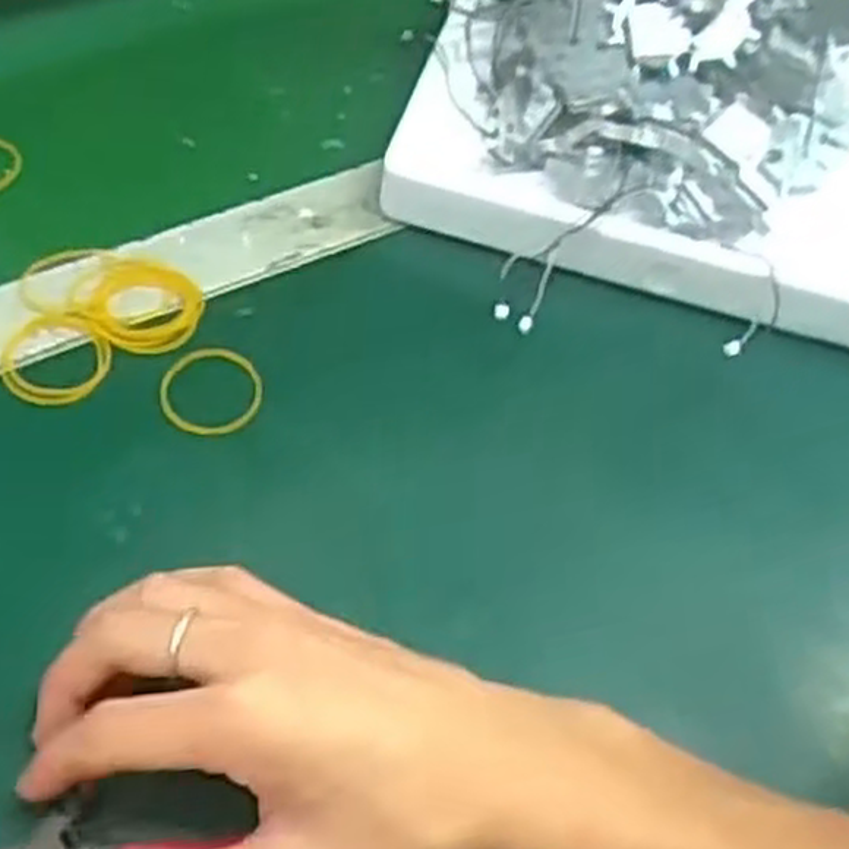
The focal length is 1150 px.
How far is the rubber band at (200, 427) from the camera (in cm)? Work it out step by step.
Opposite edges: (158, 391), (263, 391)
Real size ≈ 4.0 cm
Size in pixels = 263 − 158 = 105 px
Depth = focal length × real size / size in pixels = 1150 × 4.0 / 105 = 43.8 cm
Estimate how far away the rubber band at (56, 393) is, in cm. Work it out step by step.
Opposite edges: (0, 360), (113, 360)
Real size ≈ 4.3 cm
Size in pixels = 113 − 0 = 113 px
Depth = focal length × real size / size in pixels = 1150 × 4.3 / 113 = 43.8 cm
